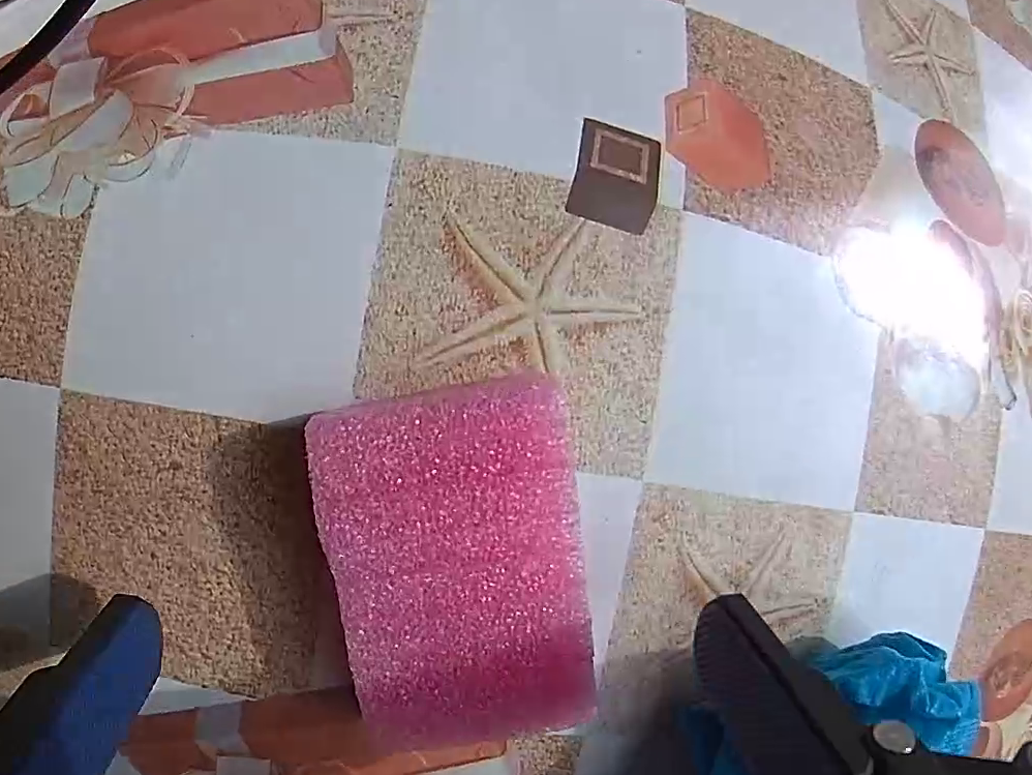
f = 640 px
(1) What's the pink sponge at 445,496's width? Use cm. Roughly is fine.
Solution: 4
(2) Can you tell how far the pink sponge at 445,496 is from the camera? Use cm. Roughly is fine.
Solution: 11
